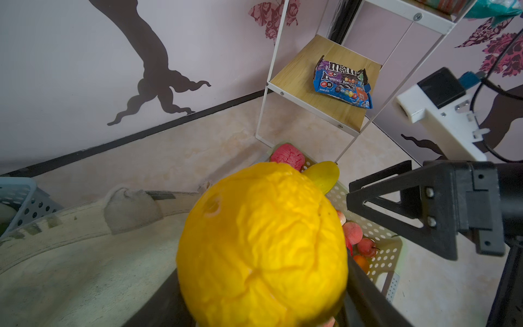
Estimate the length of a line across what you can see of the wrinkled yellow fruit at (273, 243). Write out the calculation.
Real span ~ 6.0 cm
Opposite edges: (179, 245), (344, 243)
Span in pixels = sqrt((344 - 179)**2 + (245 - 243)**2) = 165 px
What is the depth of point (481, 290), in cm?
38.7
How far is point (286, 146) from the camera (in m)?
0.368
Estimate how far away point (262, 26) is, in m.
0.495
